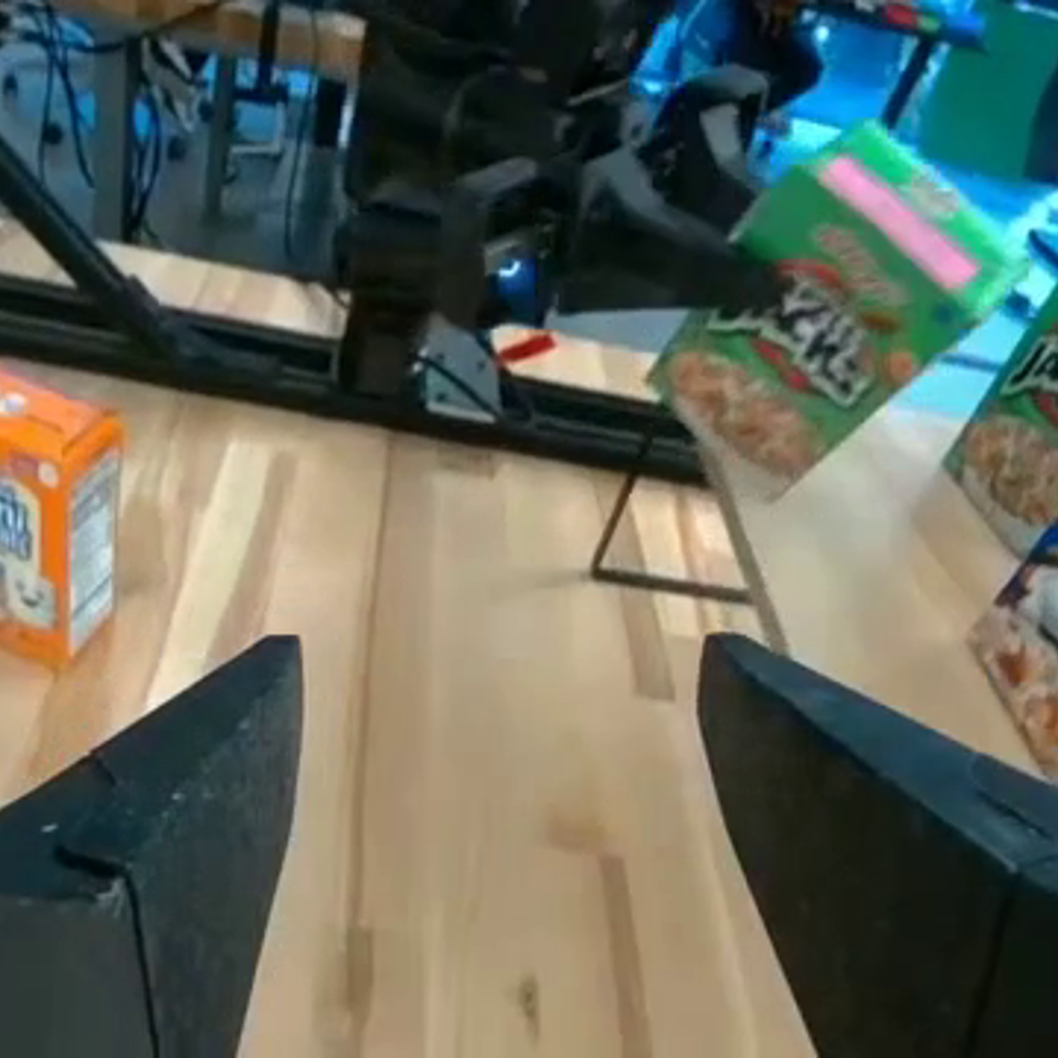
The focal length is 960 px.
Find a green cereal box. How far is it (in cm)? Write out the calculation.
Pixel: (900, 265)
Opposite edges: (682, 419), (949, 190)
Apparent size = sqrt((949 - 682)^2 + (419 - 190)^2) = 352 px
Physical size ≈ 12.4 cm
Distance = focal length * physical size / apparent size = 960 * 12.4 / 352 = 33.8 cm
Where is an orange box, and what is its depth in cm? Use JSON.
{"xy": [13, 445], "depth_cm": 36.9}
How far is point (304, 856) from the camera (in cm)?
39.3
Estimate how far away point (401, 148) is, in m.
0.415
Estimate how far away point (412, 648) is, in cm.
49.9
